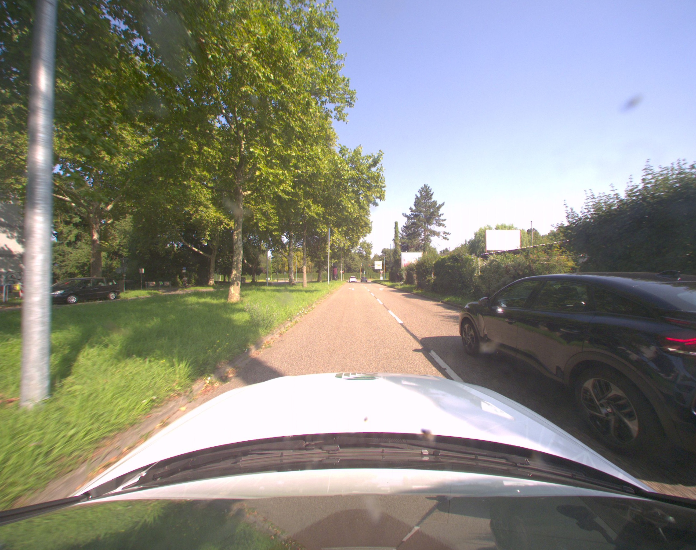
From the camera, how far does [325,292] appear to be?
19476 millimetres

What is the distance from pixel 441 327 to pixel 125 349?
7.18 metres

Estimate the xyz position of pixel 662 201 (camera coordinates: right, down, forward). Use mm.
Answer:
(5717, -1312, 4816)

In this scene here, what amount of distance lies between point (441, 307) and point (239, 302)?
9.23 meters

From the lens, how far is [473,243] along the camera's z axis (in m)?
48.3

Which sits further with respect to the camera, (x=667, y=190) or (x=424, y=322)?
(x=424, y=322)

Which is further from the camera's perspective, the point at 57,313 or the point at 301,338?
the point at 57,313

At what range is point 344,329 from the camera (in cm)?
744

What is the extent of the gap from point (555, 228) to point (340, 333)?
260 inches

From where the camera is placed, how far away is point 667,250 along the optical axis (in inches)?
196

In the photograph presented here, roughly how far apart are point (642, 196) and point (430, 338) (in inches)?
200

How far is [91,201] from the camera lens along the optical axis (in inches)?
207

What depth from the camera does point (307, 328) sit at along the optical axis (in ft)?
25.3

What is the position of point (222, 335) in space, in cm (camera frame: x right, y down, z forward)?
(-272, 127, 542)

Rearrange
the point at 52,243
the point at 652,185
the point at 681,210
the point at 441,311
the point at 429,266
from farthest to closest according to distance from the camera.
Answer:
the point at 52,243 > the point at 429,266 > the point at 441,311 > the point at 652,185 > the point at 681,210

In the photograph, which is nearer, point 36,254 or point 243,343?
point 243,343

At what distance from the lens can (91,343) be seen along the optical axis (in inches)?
183

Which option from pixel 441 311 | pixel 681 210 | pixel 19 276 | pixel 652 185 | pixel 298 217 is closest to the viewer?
pixel 681 210

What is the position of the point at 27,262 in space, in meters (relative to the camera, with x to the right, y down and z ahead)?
(-32.01, -1.03, 25.64)

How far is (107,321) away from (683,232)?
12.7m

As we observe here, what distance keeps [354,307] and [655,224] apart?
32.2 feet

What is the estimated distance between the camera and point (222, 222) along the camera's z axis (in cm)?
4227

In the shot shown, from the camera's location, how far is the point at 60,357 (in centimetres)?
388
